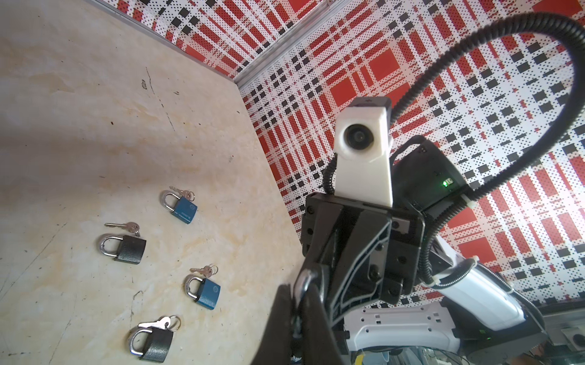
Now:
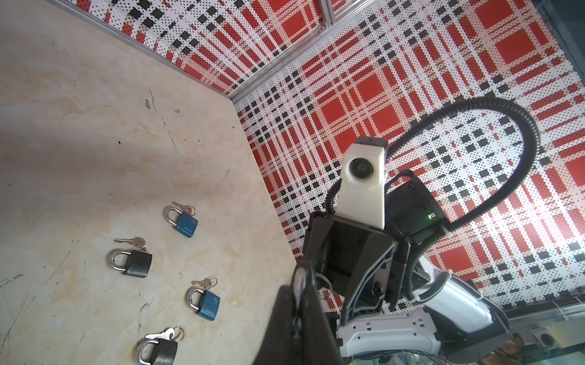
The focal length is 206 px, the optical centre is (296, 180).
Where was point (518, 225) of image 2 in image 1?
[552, 215]
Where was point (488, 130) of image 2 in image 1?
[520, 107]
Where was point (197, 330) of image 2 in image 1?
[195, 319]
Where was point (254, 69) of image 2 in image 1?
[259, 50]
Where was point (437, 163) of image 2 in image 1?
[458, 147]
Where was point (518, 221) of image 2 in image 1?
[552, 210]
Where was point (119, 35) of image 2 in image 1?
[114, 12]
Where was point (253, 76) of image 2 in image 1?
[258, 58]
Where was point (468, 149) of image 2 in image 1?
[495, 130]
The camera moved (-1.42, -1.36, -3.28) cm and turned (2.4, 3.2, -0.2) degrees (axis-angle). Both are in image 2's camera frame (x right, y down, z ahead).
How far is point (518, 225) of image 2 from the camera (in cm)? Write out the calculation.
Match in image 1: (552, 215)
Lens distortion: small
With the camera's turn undone = (552, 215) rotated by (-2.4, -3.2, 0.2) degrees = (526, 222)
Parallax in x = 526 − 518 = 8 px, too small to triangulate
Depth by eye ≈ 59.1 cm
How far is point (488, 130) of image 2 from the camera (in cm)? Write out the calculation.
Match in image 1: (520, 107)
Lens distortion: small
With the camera's turn undone = (520, 107) rotated by (-2.4, -3.2, 0.2) degrees = (494, 121)
Parallax in y = 121 − 130 = -9 px, too small to triangulate
Depth by eye ≈ 60.6 cm
